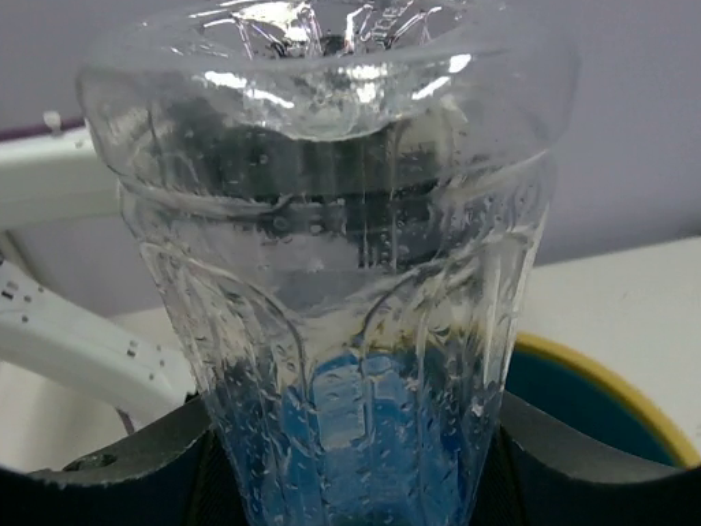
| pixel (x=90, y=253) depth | 738 millimeters |
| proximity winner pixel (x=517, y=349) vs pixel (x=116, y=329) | Pixel (x=517, y=349) |
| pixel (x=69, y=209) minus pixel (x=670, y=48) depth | -318 millimeters |
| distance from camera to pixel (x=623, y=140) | 730 millimeters |
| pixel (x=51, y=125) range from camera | 328 millimeters |
